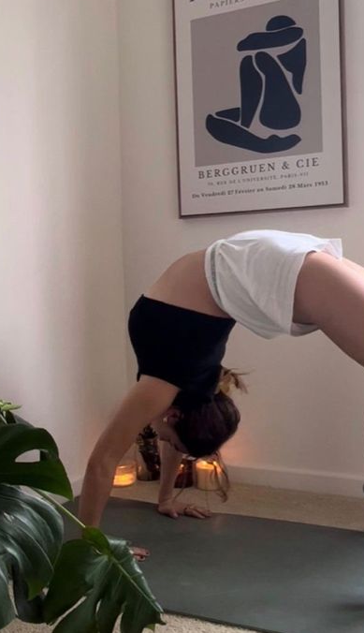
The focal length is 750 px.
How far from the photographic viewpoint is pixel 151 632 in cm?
117

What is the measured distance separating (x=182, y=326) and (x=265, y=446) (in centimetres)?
47

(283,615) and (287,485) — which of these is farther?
(287,485)

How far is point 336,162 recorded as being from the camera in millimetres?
1128

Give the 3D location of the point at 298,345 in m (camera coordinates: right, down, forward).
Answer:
(0.22, 0.06, 1.45)

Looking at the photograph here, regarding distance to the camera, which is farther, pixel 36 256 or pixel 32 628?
pixel 36 256

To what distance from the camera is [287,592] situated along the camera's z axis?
126cm

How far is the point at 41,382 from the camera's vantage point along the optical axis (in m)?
1.58

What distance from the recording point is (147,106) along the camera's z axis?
1.28 m

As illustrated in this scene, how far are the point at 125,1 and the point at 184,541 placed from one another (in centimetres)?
103

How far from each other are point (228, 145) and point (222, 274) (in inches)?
8.5

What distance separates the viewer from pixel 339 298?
847mm

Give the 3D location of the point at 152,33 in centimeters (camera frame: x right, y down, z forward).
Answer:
(-5, -47, 125)

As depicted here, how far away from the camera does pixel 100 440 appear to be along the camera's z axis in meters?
1.21

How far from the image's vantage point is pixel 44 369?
1572 millimetres

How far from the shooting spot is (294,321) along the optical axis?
3.04 feet

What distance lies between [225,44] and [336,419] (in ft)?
2.35

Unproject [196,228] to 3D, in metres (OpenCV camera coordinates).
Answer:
(0.02, -0.15, 1.24)

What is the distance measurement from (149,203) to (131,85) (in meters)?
0.20

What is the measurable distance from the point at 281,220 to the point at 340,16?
0.98 ft

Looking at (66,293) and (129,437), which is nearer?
(129,437)
